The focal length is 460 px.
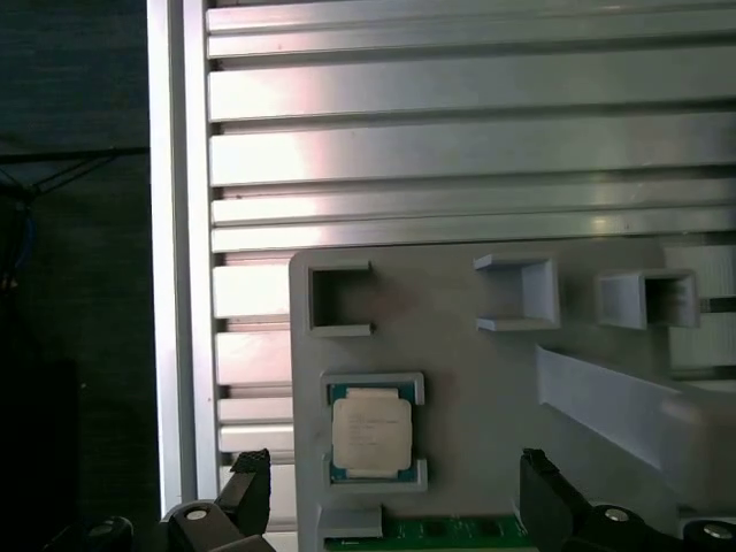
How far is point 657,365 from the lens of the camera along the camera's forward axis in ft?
0.855

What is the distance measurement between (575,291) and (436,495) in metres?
0.142

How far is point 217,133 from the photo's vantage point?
0.281 meters

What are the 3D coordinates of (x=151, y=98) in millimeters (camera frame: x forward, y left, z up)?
(279, 132, 112)

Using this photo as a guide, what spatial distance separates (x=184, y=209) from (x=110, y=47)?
1.195m

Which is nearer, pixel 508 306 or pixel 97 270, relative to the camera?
pixel 508 306

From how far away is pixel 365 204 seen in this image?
27.4cm

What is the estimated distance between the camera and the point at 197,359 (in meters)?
0.274

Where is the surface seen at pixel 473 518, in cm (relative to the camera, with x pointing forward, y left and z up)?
(25.8, -6.1, -13.5)

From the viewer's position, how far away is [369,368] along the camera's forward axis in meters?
0.264

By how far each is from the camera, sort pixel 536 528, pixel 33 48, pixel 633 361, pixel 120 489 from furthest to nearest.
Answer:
pixel 33 48, pixel 120 489, pixel 633 361, pixel 536 528

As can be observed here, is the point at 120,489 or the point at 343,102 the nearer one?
the point at 343,102

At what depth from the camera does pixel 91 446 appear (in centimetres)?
111.5

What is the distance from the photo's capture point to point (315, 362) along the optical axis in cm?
26.5

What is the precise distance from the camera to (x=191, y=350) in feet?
0.907

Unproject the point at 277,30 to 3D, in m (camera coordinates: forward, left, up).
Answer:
(0.280, 0.054, 0.155)

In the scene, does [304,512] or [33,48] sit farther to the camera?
[33,48]

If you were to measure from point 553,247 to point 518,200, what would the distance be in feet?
0.114

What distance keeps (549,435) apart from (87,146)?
4.263 feet

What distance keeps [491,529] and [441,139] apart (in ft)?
0.731

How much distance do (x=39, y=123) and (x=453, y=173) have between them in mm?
1323

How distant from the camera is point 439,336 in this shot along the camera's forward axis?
0.263 m

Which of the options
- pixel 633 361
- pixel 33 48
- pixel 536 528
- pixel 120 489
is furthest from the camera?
pixel 33 48
